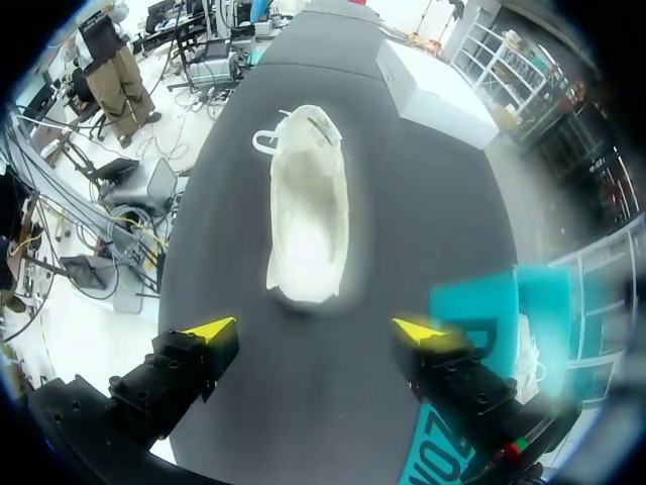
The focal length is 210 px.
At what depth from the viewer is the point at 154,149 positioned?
3.792ft

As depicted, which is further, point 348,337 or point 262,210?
point 262,210

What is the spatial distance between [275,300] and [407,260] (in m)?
0.199

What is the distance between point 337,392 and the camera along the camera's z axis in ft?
0.763

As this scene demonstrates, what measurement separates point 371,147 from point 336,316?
11.90 inches

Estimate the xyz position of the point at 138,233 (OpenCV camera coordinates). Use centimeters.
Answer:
(-87.8, -5.5, 78.5)

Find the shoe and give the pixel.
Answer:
(303, 217)

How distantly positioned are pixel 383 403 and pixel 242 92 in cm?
65.3

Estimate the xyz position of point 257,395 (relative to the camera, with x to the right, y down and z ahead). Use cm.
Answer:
(-7.6, 19.5, 21.9)

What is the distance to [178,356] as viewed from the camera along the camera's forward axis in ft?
0.200

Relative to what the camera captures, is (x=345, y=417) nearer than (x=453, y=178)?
Yes

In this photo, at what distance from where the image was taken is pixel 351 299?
0.274 metres

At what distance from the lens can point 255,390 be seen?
221 mm

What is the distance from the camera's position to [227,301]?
252 millimetres

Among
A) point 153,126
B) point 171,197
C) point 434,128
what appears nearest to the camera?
point 434,128

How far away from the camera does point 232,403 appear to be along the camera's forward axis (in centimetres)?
21.0

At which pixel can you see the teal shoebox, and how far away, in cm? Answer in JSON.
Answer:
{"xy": [474, 303], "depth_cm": 19.3}

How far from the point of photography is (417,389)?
66mm

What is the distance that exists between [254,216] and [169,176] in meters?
0.965
